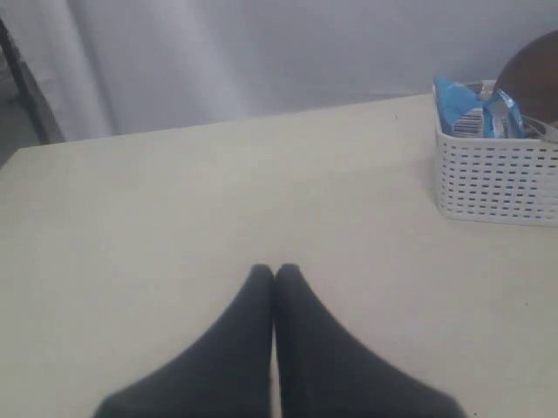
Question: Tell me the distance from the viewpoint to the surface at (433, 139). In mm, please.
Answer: 577 mm

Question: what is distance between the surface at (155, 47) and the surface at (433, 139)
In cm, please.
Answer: 43.3 cm

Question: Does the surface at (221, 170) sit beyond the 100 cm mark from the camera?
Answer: No

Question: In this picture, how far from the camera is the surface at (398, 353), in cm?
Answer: 31.2 cm

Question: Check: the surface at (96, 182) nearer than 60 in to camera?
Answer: Yes

